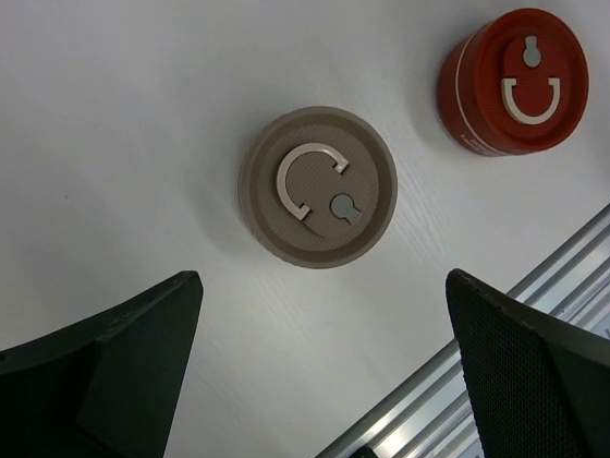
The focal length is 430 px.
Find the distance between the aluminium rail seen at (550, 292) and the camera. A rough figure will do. Somewhere near 0.43 meters.
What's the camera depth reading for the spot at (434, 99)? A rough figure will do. It's roughly 0.39 meters from the lens.
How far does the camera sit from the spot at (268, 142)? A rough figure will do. Approximately 0.29 meters.
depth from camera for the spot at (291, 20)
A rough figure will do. Roughly 0.35 meters.
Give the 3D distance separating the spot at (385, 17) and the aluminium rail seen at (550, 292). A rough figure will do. About 0.32 meters apart.
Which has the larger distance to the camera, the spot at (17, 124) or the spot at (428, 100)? The spot at (428, 100) is further away.
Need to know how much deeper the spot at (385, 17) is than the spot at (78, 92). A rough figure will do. The spot at (385, 17) is farther by 0.05 meters.
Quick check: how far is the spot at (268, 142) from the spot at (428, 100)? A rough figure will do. Somewhere around 0.18 meters.
